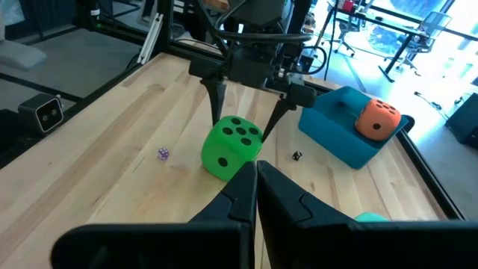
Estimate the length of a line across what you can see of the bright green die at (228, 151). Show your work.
Real size ~ 10.0 cm
Endpoints: (214, 174), (247, 121)
Size in pixels = sqrt((247 - 214)**2 + (174 - 121)**2) = 62 px
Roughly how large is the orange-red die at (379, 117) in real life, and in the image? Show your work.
Real size ~ 9.5 cm
Endpoints: (367, 137), (389, 104)
Size in pixels = sqrt((389 - 367)**2 + (137 - 104)**2) = 40 px
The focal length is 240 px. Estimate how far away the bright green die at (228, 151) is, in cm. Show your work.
Depth = focal length * real size / size in pixels = 240 * 10.0 / 62 = 38.7 cm
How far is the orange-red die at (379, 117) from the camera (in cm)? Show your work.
Depth = focal length * real size / size in pixels = 240 * 9.5 / 40 = 57.0 cm
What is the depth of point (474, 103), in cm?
287.9
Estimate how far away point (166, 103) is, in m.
0.529
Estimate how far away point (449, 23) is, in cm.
372.4
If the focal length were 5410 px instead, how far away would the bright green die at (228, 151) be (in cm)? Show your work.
Depth = focal length * real size / size in pixels = 5410 * 10.0 / 62 = 872.6 cm
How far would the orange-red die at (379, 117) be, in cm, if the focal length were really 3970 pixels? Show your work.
Depth = focal length * real size / size in pixels = 3970 * 9.5 / 40 = 942.9 cm
